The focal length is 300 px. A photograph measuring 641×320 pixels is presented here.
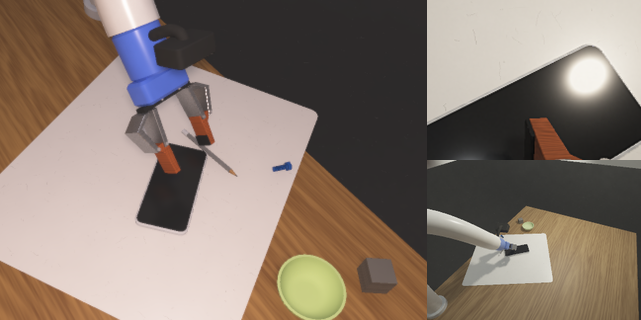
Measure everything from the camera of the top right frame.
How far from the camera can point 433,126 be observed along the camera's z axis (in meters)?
0.162

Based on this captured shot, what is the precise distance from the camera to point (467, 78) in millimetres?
185

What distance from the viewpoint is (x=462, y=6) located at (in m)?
0.202

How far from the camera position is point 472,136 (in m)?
0.166

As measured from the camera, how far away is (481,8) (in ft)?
0.671

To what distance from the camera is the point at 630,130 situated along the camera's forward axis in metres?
0.190

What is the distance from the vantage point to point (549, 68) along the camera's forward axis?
19.2 cm

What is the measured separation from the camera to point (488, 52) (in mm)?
195

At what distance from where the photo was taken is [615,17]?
228mm
